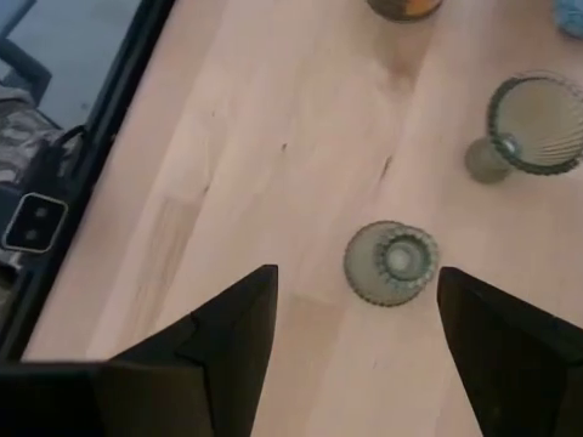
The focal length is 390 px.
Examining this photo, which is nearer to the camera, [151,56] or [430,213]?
[430,213]

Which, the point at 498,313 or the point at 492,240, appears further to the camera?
the point at 492,240

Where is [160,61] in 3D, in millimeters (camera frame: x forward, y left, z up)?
(366, 117, 142)

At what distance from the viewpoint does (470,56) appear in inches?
13.15

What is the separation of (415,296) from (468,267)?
0.049 m

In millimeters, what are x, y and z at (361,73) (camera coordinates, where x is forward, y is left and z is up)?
(342, -62, 128)

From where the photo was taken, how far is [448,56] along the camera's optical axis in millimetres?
336

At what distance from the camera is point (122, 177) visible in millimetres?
352

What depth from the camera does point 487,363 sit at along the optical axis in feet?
0.254

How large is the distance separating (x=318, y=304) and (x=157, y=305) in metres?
0.132

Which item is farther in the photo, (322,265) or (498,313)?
(322,265)

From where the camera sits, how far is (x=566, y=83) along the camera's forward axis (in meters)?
0.233

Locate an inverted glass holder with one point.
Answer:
(390, 262)

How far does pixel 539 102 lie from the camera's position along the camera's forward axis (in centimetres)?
23.6

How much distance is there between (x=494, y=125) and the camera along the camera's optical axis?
9.23 inches

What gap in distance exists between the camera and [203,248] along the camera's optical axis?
0.334 m

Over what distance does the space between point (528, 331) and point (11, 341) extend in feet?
1.268

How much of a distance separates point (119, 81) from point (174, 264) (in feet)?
0.564
